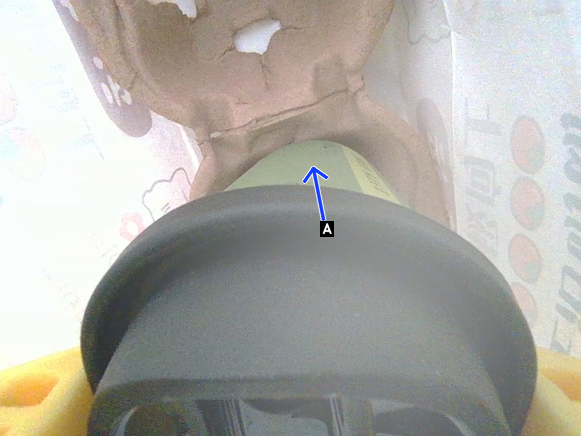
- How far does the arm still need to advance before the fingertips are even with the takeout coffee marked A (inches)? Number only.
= 1.4
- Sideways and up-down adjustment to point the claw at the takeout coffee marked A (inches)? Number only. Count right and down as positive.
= 0.2, -1.5
